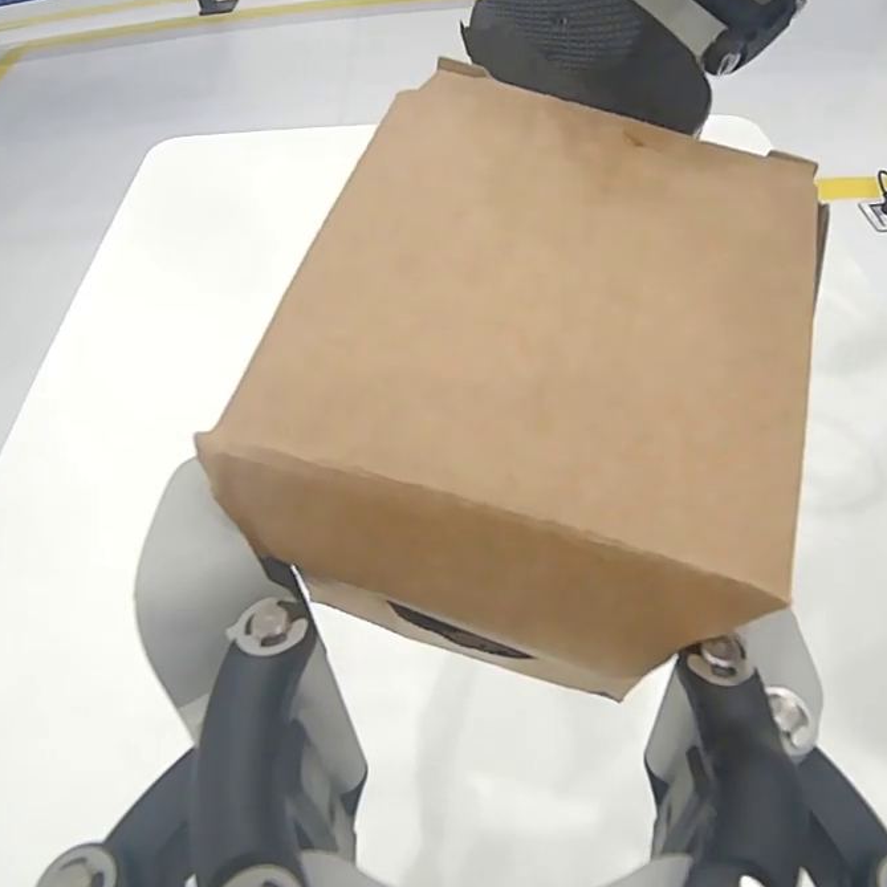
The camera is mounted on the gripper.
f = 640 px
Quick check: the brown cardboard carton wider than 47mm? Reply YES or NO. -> YES
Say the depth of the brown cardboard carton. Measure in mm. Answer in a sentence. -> The camera's distance to the brown cardboard carton comes out to 88mm.
